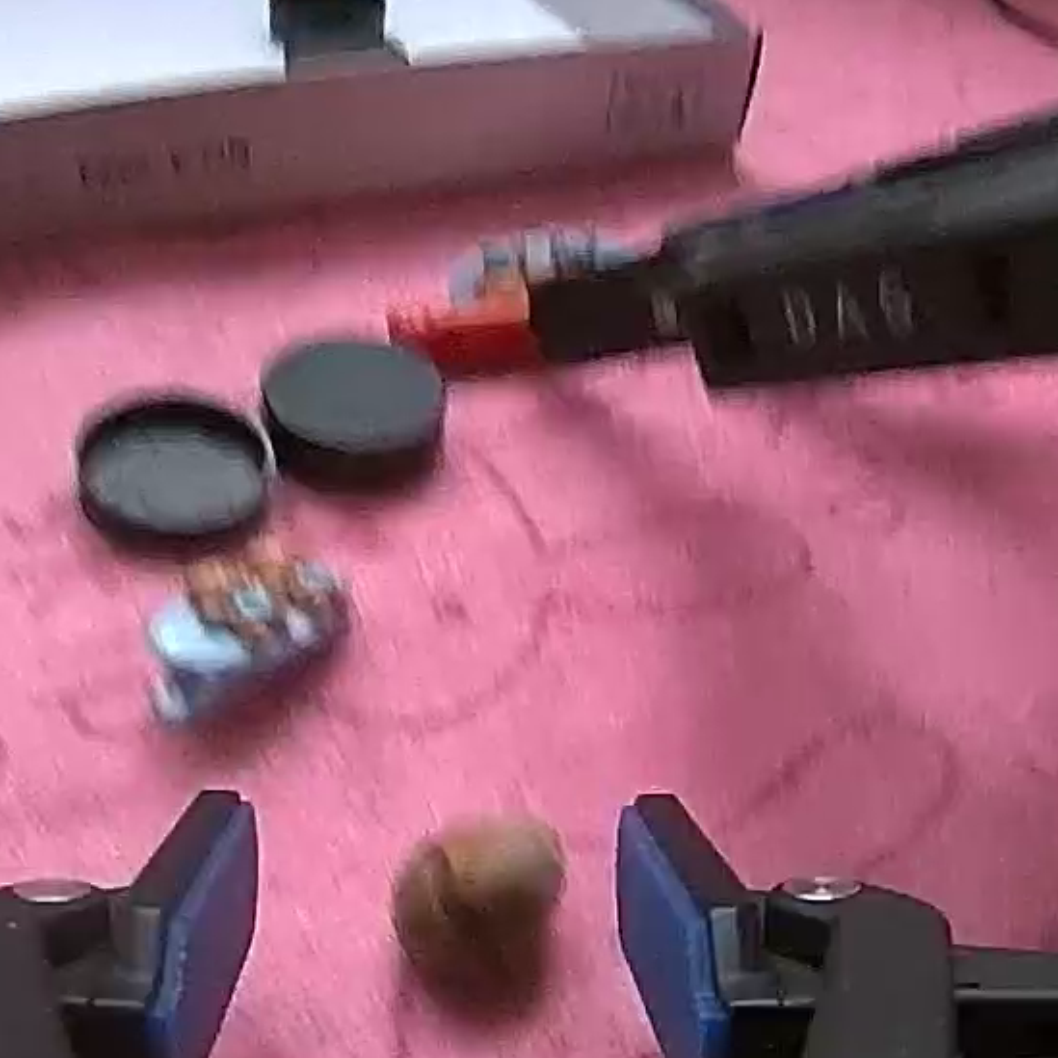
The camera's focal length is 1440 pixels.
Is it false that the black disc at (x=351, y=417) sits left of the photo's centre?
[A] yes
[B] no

[B] no

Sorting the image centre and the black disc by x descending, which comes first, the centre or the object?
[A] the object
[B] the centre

[B] the centre

